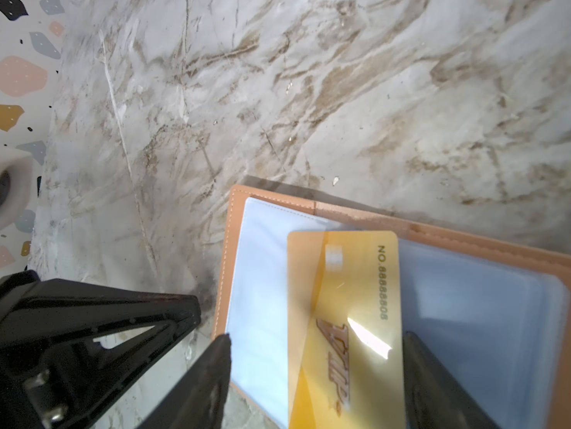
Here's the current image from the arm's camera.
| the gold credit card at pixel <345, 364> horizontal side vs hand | right |
